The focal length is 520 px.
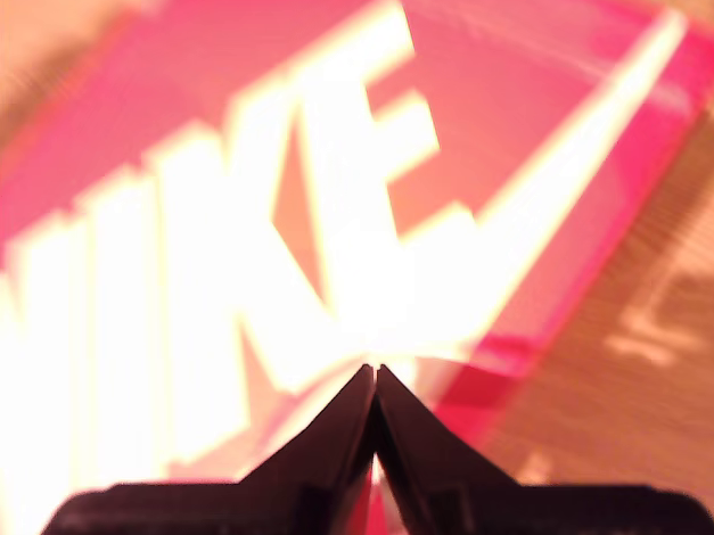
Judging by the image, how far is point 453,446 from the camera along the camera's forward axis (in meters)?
0.089

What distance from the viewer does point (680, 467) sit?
19.2 centimetres

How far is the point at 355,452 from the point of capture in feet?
0.296

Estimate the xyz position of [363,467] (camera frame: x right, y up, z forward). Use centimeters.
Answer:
(0.1, -3.9, 10.2)

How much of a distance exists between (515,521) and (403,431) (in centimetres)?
4.3

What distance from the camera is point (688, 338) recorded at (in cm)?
20.1

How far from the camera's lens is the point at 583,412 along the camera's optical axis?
0.200 m

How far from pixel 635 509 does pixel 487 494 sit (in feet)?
0.049

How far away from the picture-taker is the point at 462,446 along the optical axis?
0.292 ft

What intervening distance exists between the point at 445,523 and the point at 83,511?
0.040 meters

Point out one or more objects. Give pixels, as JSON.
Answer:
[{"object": "blurred lid", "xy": [223, 164]}]

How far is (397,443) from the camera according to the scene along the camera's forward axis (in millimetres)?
91

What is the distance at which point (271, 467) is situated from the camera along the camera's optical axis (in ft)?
0.274

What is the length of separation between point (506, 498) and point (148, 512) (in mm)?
37

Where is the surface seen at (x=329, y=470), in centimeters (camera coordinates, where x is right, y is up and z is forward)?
(-0.4, -3.2, 8.1)
